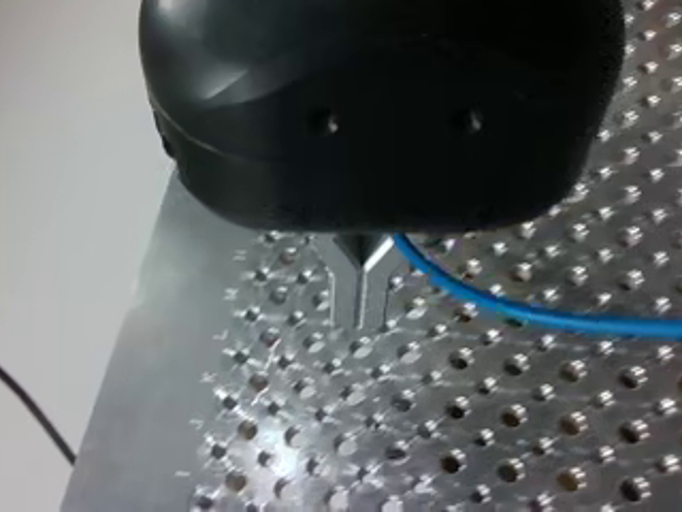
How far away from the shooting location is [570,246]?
271mm

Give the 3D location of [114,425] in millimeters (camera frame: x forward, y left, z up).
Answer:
(269, 96, -72)

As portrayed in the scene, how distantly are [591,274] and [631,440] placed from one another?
0.07 metres

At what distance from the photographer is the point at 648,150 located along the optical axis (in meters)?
0.29

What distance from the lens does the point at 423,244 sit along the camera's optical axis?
283 mm

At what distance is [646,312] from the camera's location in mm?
252

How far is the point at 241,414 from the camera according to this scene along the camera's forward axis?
0.859 ft

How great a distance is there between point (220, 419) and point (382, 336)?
7.5cm

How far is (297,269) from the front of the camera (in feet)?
0.95

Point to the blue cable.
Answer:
(531, 314)

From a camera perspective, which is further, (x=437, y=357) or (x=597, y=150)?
(x=597, y=150)

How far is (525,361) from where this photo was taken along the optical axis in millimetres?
251

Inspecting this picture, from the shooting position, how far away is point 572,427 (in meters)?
0.24

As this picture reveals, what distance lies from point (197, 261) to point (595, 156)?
18.4cm

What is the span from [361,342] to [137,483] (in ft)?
0.35

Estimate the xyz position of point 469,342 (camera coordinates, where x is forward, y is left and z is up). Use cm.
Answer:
(25.9, -5.1, -3.4)
